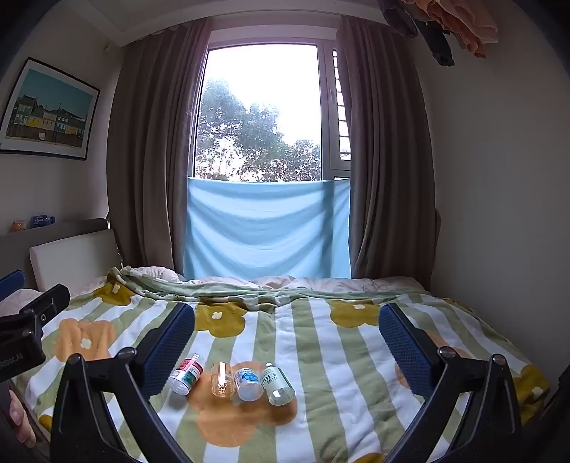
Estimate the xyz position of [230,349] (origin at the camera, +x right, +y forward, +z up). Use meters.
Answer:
(-0.175, 0.630, -0.340)

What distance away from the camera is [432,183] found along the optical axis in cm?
110.0

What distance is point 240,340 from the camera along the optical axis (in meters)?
0.683

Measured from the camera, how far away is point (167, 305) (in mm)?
838

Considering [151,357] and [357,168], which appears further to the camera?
[357,168]

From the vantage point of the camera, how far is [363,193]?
1185mm

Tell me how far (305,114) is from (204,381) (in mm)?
1525

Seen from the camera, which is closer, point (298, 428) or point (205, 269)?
point (298, 428)

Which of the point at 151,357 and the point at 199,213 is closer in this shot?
the point at 151,357

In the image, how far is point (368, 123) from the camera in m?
1.087

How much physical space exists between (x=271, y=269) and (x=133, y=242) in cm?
93.1

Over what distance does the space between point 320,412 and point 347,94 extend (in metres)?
1.534

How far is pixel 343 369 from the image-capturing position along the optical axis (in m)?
0.537

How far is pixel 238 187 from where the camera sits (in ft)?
4.317

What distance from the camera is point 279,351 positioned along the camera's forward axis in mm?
633

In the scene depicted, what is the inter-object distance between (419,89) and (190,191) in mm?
1715

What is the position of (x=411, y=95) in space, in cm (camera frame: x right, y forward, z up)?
(84.4, 103.5, 99.3)
